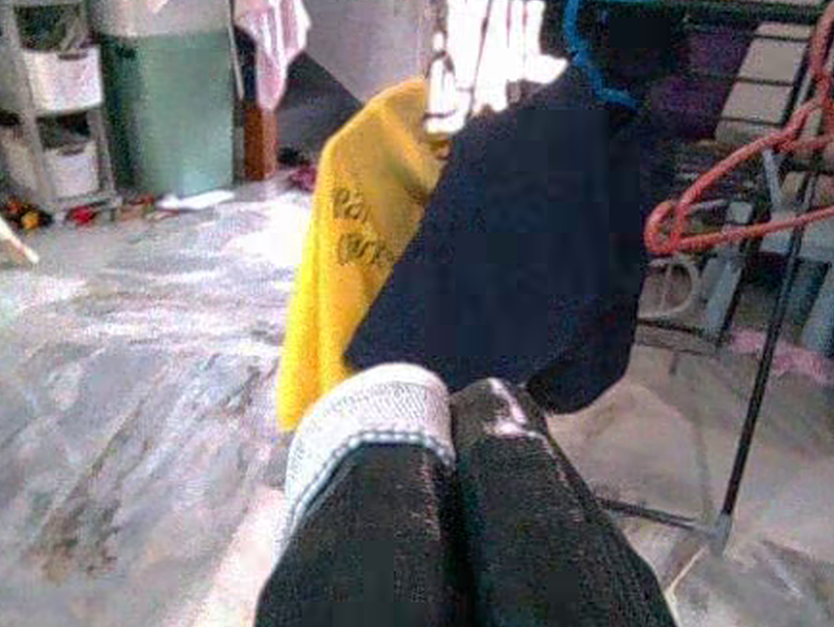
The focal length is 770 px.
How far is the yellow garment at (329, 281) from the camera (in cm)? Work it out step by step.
Actual size ~ 35.7 cm
Opposite edges: (277, 403), (417, 80)
Size in the image = sqrt((417 - 277)**2 + (403 - 80)**2) = 352 px
Depth = focal length * actual size / size in the image = 770 * 35.7 / 352 = 78.1 cm
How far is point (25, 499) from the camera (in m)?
1.254
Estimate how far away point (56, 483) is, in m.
1.293
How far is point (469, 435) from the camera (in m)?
0.077
